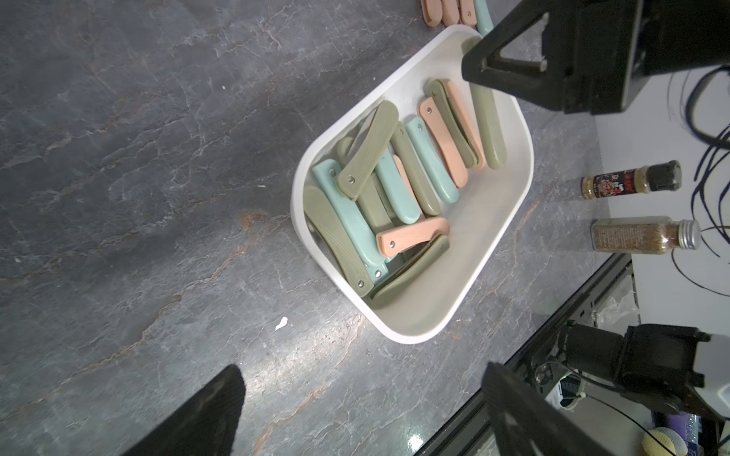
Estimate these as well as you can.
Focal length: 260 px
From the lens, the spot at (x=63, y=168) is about 15 centimetres away.
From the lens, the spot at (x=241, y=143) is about 20 centimetres away.
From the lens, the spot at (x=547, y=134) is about 40 centimetres away.
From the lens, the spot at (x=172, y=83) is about 18 centimetres away.
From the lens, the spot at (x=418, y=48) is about 28 centimetres away.
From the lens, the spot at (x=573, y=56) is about 13 centimetres away.
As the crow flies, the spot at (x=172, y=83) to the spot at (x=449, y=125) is 25 centimetres.
